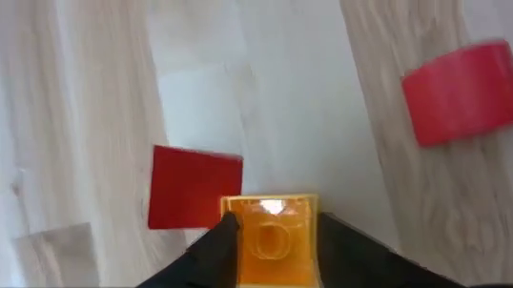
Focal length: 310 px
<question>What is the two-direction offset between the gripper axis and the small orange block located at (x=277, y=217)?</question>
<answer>Right 0.000 metres, then up 0.005 metres.</answer>
